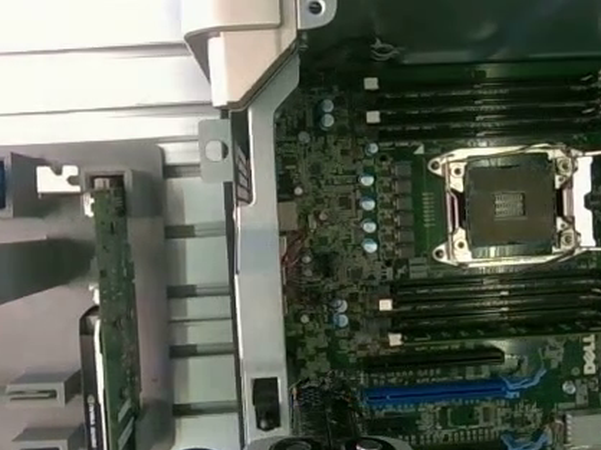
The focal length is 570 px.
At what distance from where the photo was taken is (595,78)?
0.35 metres

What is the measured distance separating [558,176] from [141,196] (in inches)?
10.37

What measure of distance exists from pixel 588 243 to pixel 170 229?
26.6 cm

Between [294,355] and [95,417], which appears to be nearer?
[95,417]

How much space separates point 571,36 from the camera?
317 mm

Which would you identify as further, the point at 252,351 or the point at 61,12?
the point at 61,12

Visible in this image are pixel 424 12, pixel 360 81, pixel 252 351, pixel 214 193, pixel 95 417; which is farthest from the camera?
pixel 214 193

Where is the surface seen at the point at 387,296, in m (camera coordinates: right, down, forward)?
(0.052, 0.044, 0.342)

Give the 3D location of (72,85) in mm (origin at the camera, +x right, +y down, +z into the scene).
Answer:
(-149, -91, 370)

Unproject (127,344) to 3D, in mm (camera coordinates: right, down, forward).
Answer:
(-102, 70, 330)

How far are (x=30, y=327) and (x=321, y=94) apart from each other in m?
0.24

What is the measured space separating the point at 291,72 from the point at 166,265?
191 mm

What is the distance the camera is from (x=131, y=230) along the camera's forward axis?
1.207 ft

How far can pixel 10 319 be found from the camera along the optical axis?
0.36 metres

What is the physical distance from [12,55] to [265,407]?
29.7cm

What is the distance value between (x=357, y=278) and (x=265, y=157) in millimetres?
156

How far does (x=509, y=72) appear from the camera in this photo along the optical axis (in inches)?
14.08

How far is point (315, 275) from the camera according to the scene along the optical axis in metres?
0.35

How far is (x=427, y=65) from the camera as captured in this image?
0.35 meters

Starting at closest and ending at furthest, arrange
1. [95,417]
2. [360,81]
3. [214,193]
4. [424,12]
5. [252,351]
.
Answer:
[252,351] < [424,12] < [95,417] < [360,81] < [214,193]

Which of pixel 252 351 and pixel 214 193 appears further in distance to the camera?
pixel 214 193

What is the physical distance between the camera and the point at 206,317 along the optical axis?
375 millimetres

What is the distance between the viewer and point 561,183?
360mm
